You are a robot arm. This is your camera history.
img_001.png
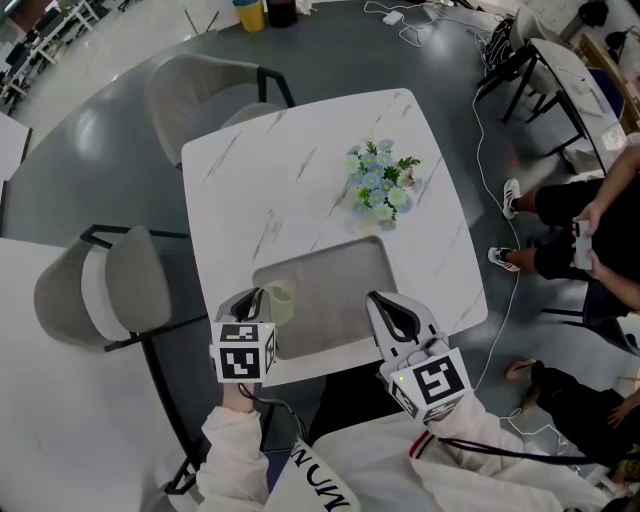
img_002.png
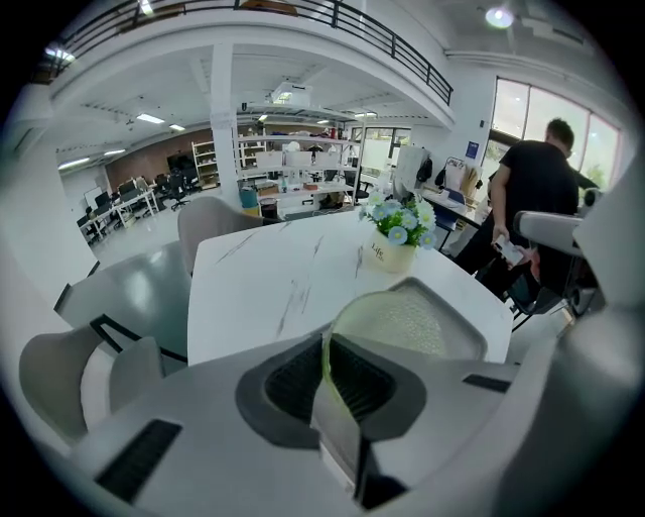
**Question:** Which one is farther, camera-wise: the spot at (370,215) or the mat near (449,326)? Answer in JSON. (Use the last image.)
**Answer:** {"value": "spot at (370,215)"}

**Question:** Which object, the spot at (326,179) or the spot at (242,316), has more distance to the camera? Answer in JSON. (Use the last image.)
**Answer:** {"value": "spot at (326,179)"}

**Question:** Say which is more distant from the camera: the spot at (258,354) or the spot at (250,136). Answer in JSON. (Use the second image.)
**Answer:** {"value": "spot at (250,136)"}

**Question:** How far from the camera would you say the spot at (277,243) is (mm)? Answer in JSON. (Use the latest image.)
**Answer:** {"value_mm": 427}

